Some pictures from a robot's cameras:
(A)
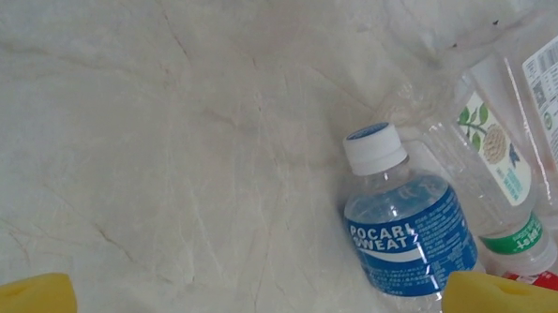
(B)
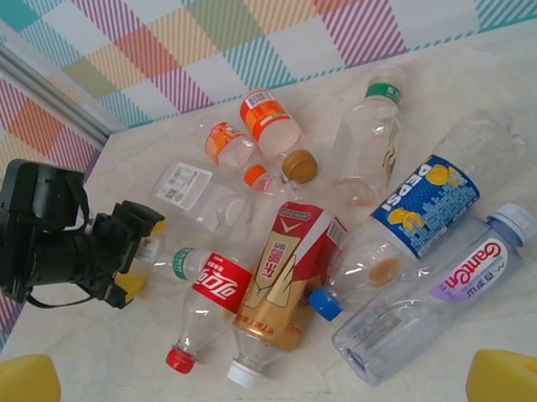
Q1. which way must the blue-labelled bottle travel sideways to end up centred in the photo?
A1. left

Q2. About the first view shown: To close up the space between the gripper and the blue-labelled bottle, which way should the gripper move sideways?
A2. right

